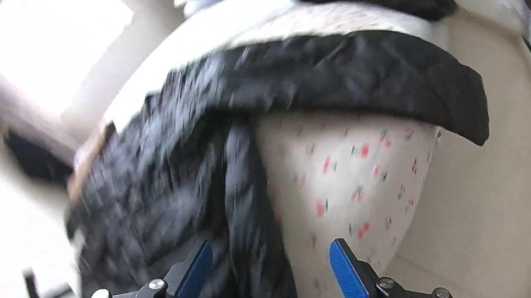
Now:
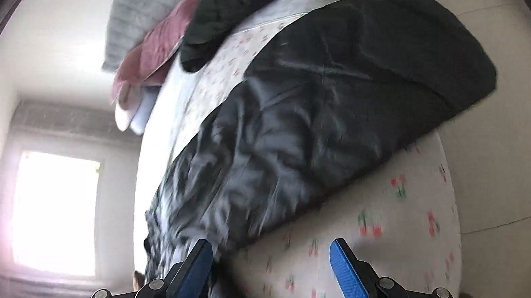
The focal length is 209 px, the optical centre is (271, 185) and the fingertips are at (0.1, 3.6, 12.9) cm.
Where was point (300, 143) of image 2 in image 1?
[371, 81]
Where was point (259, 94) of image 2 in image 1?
[359, 46]
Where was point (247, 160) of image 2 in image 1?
[327, 71]
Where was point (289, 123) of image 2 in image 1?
[369, 70]
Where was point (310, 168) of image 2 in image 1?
[371, 94]
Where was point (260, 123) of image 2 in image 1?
[349, 58]
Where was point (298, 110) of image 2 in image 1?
[380, 69]
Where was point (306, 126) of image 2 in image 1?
[379, 78]
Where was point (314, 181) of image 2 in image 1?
[370, 100]
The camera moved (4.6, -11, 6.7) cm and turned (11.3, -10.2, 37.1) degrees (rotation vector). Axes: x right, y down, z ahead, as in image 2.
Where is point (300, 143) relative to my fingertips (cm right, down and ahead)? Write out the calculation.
Same point in image 1: (371, 81)
Lens distortion: too large to triangulate
Estimated depth ≈ 14.7 cm
Right of the camera = (x − centre x) × depth ÷ focal length = (300 − 271) × 14.7 ÷ 209 = 2.0 cm
Down from the camera = (y − centre y) × depth ÷ focal length = (143 − 185) × 14.7 ÷ 209 = -3.0 cm
Offset = (right, down, depth) − fingertips = (2.0, -3.0, 14.7) − (0.1, 3.6, 12.9) = (1.9, -6.6, 1.8) cm
Between the fingers? no
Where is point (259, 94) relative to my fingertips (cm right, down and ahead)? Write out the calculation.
Same point in image 1: (359, 46)
Lens distortion: too large to triangulate
Estimated depth ≈ 19.2 cm
Right of the camera ≈ -1.2 cm
Down from the camera ≈ -9.0 cm
Offset = (right, down, depth) − fingertips = (-1.2, -9.0, 19.2) − (0.1, 3.6, 12.9) = (-1.3, -12.6, 6.3) cm
Between the fingers? no
